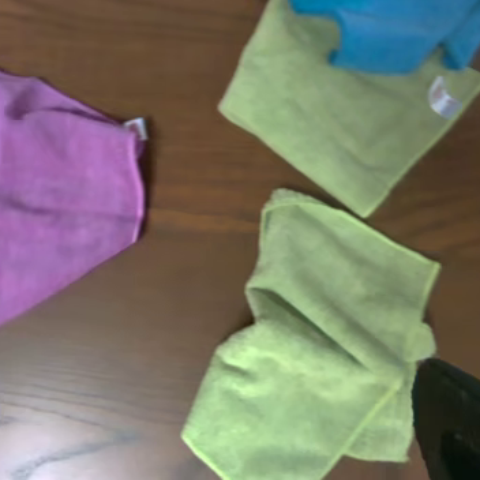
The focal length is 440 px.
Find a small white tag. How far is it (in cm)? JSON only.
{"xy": [443, 104], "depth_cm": 40.5}
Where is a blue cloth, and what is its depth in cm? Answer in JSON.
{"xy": [396, 22], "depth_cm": 37.5}
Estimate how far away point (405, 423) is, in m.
0.358
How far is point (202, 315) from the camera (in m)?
0.393
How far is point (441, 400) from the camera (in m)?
0.085
